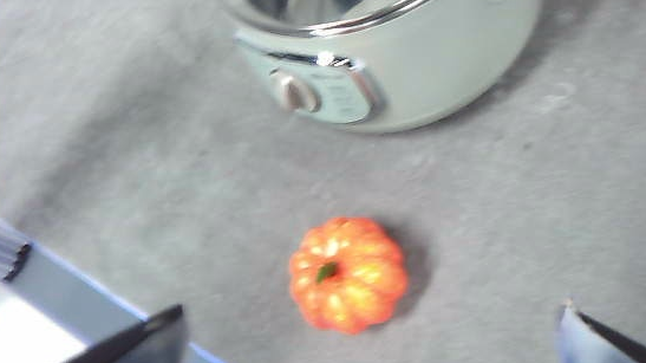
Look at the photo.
To place the orange pumpkin at the shiny pot bowl at (377,33), would a person move it down or up in the picture?
Answer: up
Estimate the width of the orange pumpkin: is it below 200 mm?
Answer: yes
